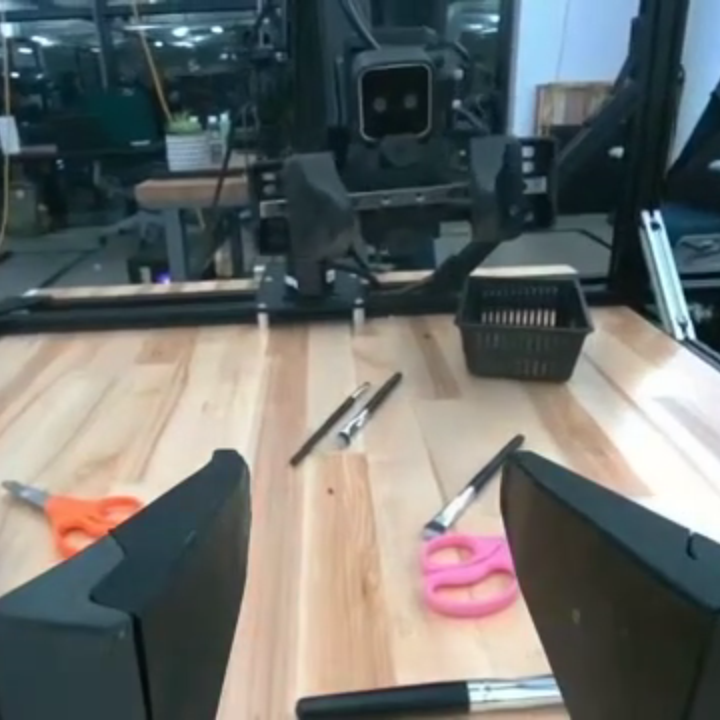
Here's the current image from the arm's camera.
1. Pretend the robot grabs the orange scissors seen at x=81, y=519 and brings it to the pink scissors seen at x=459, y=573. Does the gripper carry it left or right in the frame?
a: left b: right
b
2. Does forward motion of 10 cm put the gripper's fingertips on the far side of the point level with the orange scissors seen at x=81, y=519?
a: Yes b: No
b
